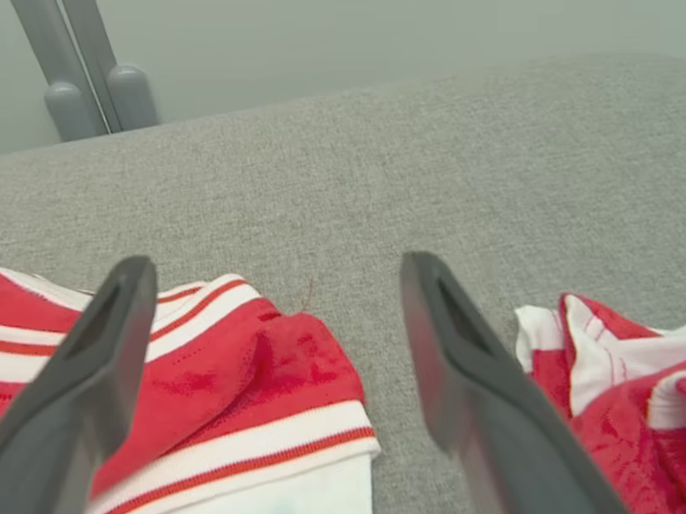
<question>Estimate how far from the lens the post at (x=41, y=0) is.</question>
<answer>The camera is 0.493 metres from the post at (x=41, y=0).</answer>
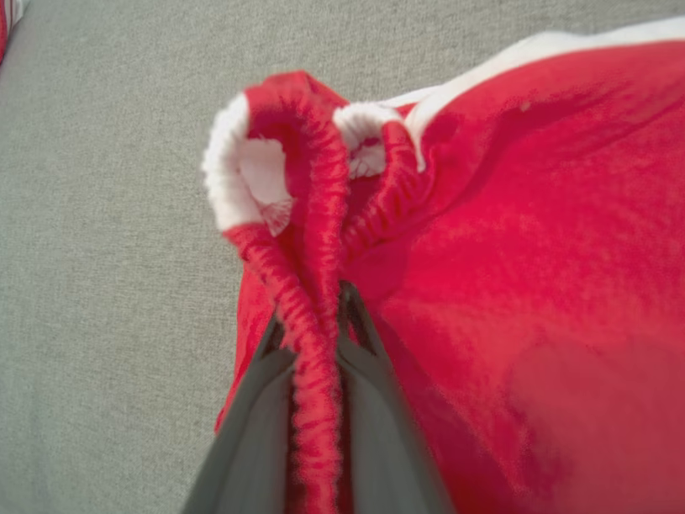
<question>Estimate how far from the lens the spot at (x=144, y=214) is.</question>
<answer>The camera is 0.198 metres from the spot at (x=144, y=214).</answer>
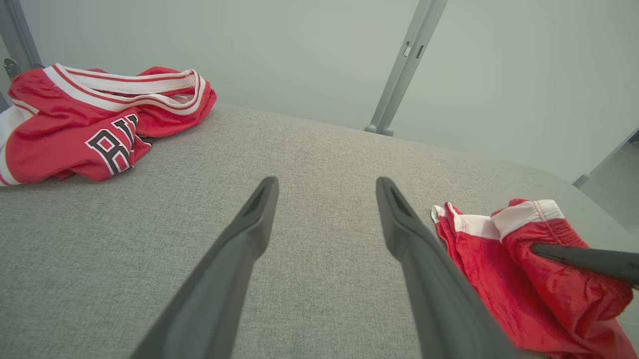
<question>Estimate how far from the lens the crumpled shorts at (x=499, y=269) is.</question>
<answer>The camera is 0.252 metres from the crumpled shorts at (x=499, y=269).</answer>
